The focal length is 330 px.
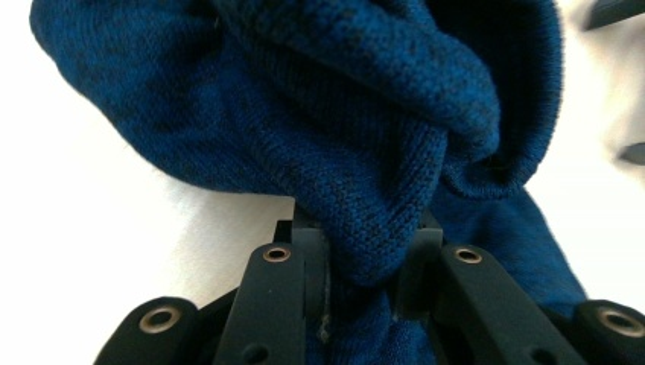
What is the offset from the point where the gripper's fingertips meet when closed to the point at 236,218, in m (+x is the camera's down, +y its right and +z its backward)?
(0.009, -0.049, -0.037)

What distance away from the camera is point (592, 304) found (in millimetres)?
59

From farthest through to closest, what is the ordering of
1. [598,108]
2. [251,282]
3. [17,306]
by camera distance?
1. [598,108]
2. [17,306]
3. [251,282]

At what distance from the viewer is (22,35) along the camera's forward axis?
15.5cm

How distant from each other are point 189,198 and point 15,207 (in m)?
0.069

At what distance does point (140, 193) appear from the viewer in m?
0.147

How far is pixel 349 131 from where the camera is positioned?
0.245ft

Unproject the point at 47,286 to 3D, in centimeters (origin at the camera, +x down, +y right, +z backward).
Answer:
(4.2, -11.2, -13.3)

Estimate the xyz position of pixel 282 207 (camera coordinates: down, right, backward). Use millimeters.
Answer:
(12, -19, -155)

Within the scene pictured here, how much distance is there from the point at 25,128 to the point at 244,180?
127mm

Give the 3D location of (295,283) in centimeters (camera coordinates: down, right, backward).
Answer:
(2.0, -0.5, -6.4)

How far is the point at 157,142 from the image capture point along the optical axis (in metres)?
0.088

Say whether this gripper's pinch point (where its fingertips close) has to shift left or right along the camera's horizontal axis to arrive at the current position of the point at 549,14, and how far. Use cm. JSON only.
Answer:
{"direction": "right", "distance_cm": 4.2}

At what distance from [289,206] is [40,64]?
13.4 centimetres

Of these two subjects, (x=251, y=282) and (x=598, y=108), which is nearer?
(x=251, y=282)

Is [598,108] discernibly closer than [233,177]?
No

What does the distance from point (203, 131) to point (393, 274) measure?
6.1 centimetres

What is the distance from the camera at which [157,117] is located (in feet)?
0.282

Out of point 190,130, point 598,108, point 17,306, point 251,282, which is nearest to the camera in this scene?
point 251,282

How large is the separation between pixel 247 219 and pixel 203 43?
8.5 cm

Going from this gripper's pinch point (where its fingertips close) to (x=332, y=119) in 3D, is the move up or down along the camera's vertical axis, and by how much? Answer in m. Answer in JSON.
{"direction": "up", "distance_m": 0.022}

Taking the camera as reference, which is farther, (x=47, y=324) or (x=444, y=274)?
(x=47, y=324)

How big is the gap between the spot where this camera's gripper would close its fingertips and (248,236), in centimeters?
5.9

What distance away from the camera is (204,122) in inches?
3.42

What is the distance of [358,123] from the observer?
73mm

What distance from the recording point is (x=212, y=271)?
144 mm

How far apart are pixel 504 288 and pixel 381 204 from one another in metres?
0.029
